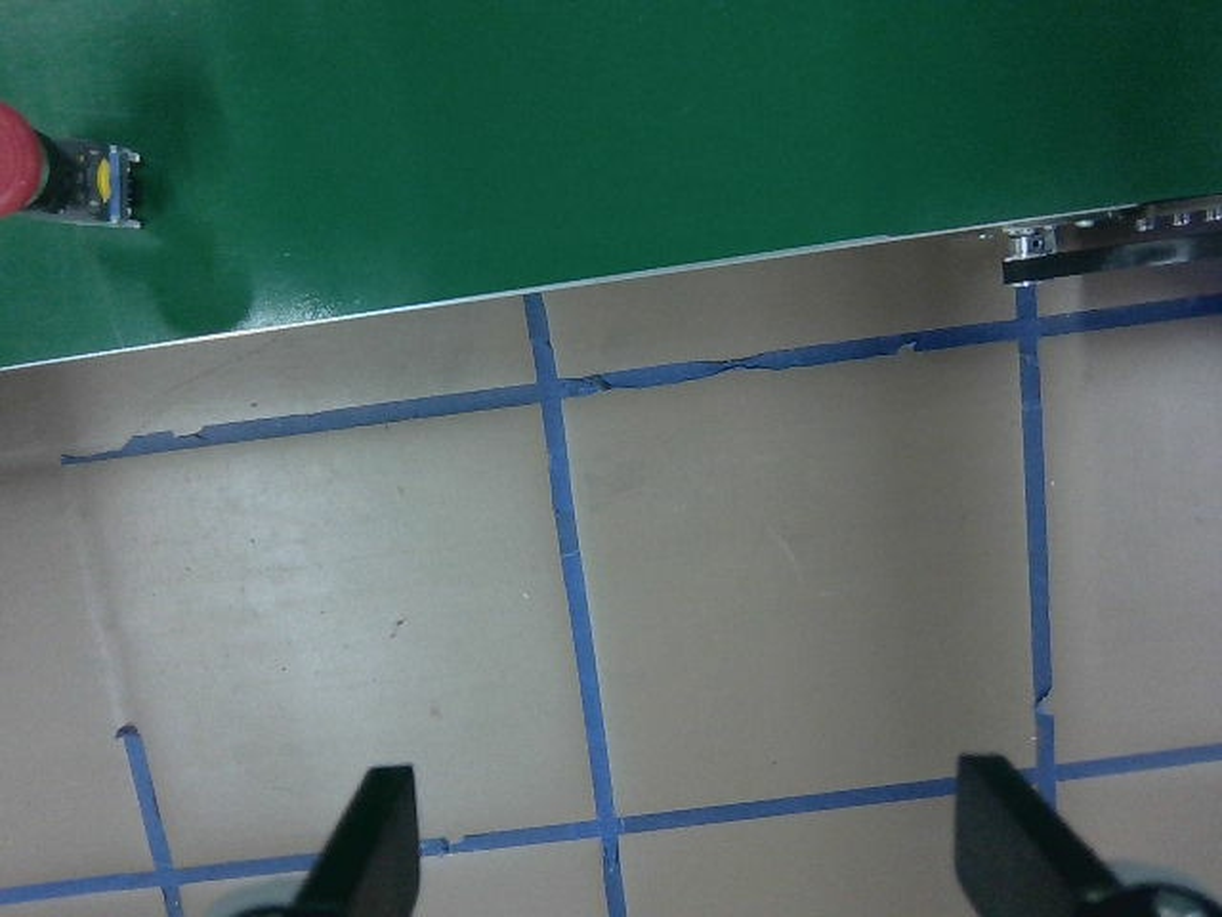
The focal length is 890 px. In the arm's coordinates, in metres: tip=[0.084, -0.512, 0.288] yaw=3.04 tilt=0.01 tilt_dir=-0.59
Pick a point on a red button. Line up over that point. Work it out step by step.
Red button: at (23, 153)
Where the gripper would land: (642, 508)
Offset right in the picture ~ -0.205 m
Offset up in the picture ~ 0.149 m
Picture right, in the arm's axes = (cos(yaw), sin(yaw)) = (cos(3.04), sin(3.04)) = (-0.995, 0.101)
Picture up, in the arm's axes = (-sin(yaw), cos(yaw)) = (-0.101, -0.995)
Move = offset right * picture right + offset up * picture up = -0.205 * (-0.995, 0.101) + 0.149 * (-0.101, -0.995) = (0.189, -0.169) m
Goal = tip + move = (0.084, -0.512) + (0.189, -0.169) = (0.273, -0.681) m
Length of the move = sqrt(0.189**2 + (-0.169)**2) = 0.254 m
Already lined up (within 0.02 m)? 0.254 >= 0.02, so no
